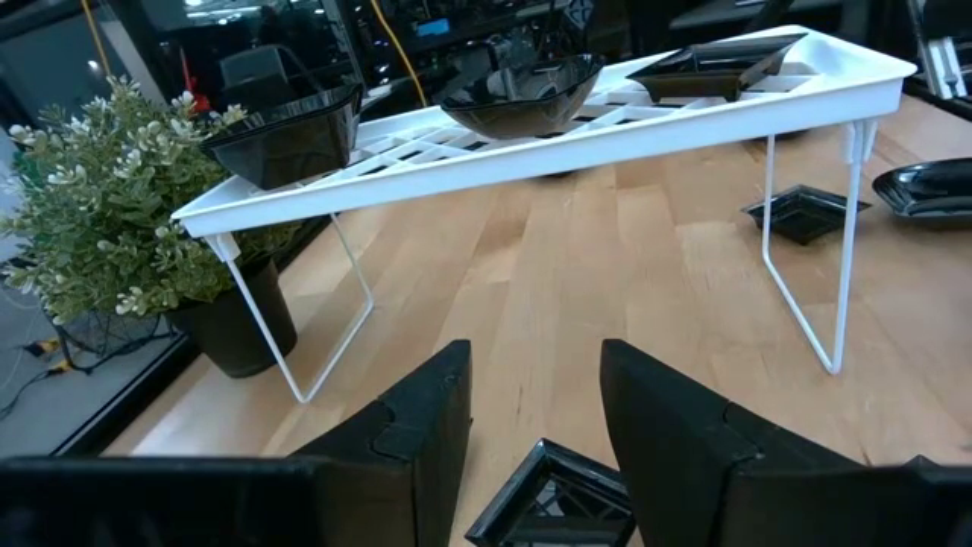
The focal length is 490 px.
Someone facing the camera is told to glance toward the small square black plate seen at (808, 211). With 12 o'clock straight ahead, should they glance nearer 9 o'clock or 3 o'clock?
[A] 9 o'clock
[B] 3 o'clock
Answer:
[A]
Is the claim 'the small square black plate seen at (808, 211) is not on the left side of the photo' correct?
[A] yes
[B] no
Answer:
[A]
